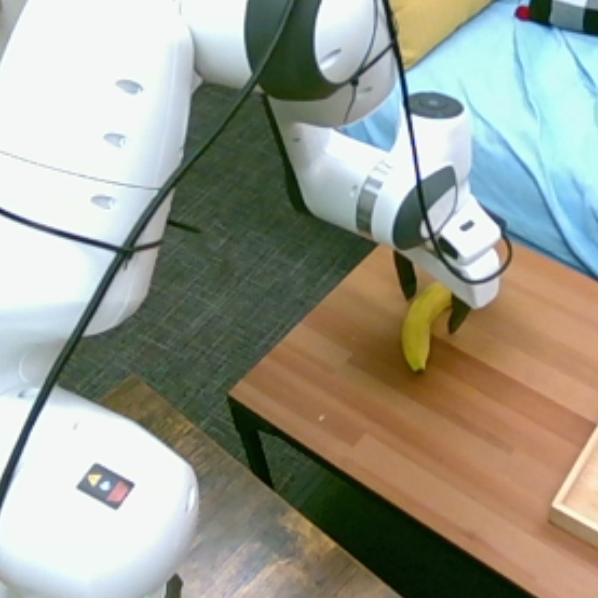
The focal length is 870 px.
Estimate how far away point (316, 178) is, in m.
0.92
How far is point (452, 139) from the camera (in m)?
0.94
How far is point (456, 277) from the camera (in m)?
1.08
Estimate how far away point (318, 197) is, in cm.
93.8
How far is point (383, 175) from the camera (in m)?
0.92
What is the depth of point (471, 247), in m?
1.02
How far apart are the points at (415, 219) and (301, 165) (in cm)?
13.1
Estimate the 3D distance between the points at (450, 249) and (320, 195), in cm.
17.9
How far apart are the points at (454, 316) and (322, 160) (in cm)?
33.2
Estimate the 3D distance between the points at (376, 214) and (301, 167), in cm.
9.3
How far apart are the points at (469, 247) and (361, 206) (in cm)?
15.9
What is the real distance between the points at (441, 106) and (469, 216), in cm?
15.0
